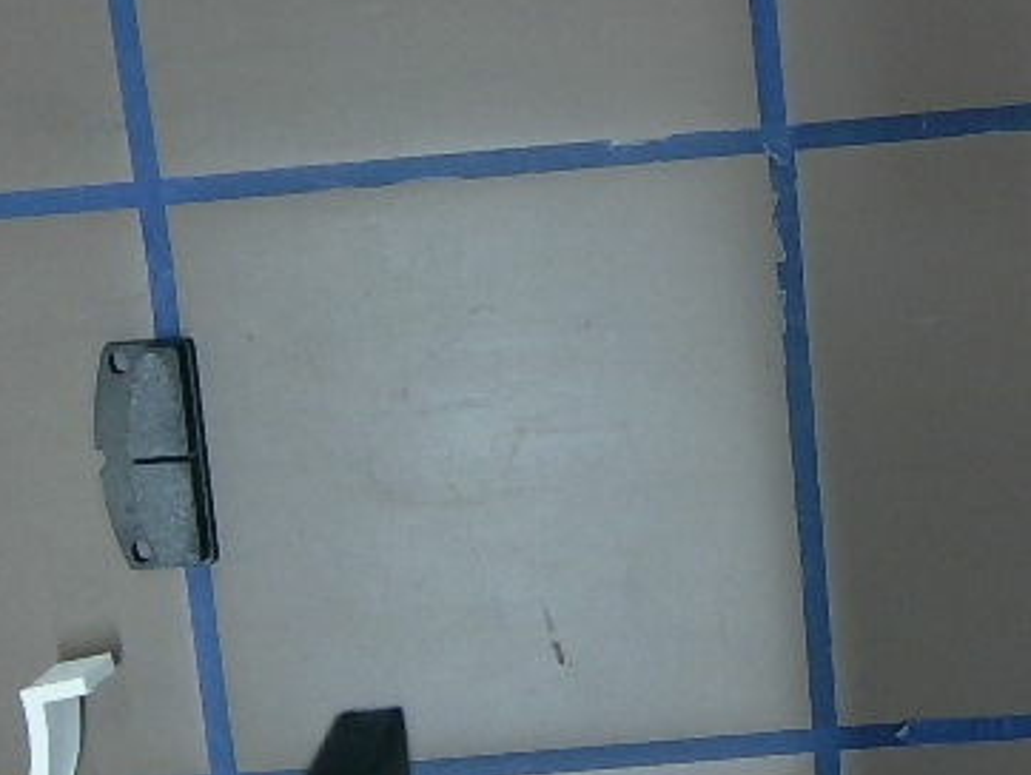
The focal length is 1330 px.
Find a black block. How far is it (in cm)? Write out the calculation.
Pixel: (158, 454)
Endpoints: (140, 341), (164, 568)
Size in pixels = sqrt((164 - 140)**2 + (568 - 341)**2) = 228 px
Actual size ~ 9.0 cm
Distance from the camera = focal length * actual size / size in pixels = 1330 * 9.0 / 228 = 52.5 cm
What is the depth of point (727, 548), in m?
0.525
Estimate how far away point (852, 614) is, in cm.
52.9
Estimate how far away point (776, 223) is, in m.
0.505
